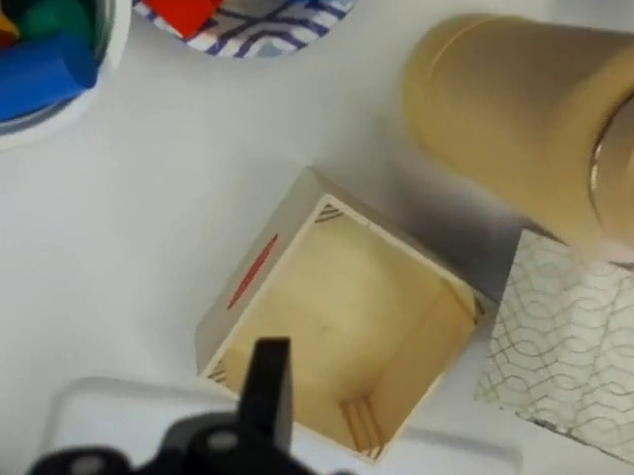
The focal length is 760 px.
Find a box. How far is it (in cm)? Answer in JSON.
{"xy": [338, 286], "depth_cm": 49.9}
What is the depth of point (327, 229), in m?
0.482
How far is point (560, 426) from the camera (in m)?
0.456
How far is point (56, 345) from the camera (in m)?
0.470
